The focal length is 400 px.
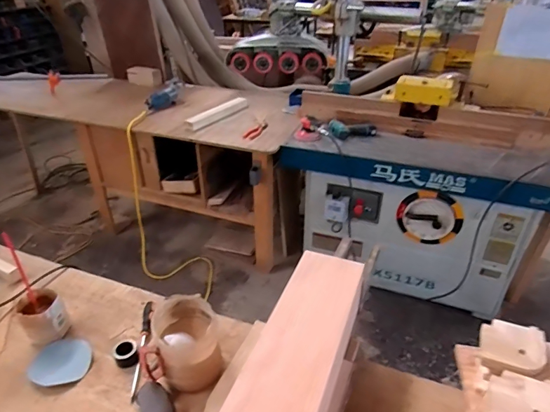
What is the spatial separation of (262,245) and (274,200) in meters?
0.242

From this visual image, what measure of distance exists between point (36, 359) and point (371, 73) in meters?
2.408

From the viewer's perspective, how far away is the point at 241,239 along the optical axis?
216.9 centimetres

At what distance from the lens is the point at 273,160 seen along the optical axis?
67.90 inches

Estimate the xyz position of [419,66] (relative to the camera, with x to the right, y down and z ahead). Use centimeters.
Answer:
(89.6, -86.1, 244.2)

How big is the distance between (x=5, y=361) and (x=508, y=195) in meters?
1.506

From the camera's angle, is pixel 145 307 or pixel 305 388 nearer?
pixel 305 388

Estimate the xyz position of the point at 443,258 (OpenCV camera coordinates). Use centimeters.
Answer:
(69.9, 22.0, 164.5)

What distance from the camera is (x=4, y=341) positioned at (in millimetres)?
807

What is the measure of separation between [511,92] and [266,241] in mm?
1294

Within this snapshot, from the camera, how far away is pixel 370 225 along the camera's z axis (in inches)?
67.06

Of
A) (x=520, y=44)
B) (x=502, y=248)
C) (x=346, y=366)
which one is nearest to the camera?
(x=346, y=366)

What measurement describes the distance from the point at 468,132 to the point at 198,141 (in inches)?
44.28

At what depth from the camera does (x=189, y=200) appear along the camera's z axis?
6.574 feet

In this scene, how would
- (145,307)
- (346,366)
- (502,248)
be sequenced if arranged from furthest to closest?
1. (502,248)
2. (145,307)
3. (346,366)

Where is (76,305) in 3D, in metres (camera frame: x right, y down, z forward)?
(-0.450, 0.225, 0.896)

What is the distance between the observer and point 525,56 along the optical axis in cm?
168.2

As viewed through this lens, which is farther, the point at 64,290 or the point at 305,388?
the point at 64,290

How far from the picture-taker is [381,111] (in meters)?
1.706

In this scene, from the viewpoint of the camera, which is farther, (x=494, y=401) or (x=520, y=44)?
(x=520, y=44)

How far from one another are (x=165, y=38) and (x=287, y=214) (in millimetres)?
1276

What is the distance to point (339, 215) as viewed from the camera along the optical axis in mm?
1687

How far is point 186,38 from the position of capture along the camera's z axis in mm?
2564
